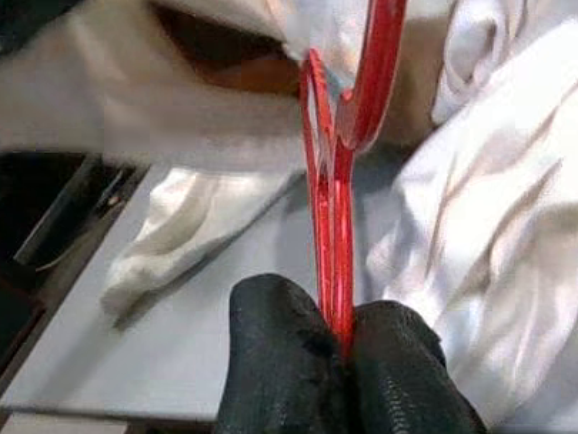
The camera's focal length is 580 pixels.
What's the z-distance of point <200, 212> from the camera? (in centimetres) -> about 42.3 centimetres
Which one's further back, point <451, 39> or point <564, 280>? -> point <451, 39>
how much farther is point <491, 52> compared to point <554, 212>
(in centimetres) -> about 7.1 centimetres
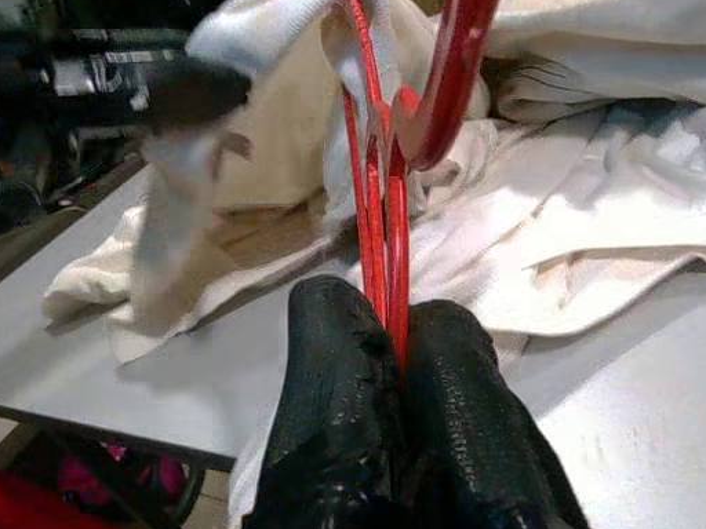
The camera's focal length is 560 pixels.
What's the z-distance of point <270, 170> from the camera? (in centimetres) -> about 33.1 centimetres
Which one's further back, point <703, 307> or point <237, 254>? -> point <237, 254>
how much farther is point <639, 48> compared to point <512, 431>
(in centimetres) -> about 19.0 centimetres
